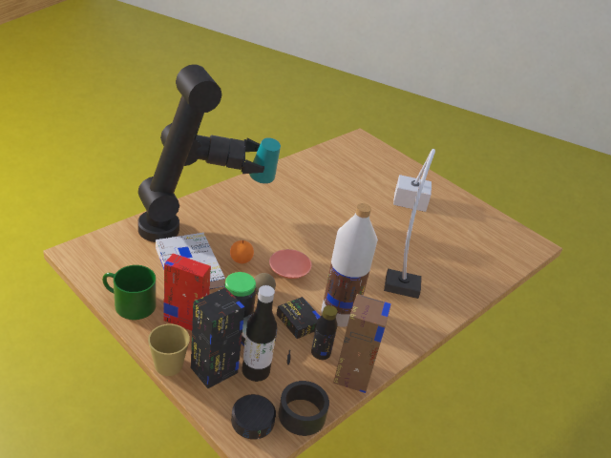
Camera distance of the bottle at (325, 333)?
Approximately 1.39 metres

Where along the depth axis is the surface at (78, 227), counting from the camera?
Approximately 2.82 metres

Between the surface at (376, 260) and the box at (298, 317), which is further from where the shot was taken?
The surface at (376, 260)

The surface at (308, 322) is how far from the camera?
Approximately 1.48 metres

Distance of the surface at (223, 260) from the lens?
Approximately 1.65 metres

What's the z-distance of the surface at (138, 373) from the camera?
Approximately 2.26 metres

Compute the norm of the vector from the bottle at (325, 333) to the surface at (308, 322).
Approximately 0.10 metres

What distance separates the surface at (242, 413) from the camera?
Approximately 1.26 metres

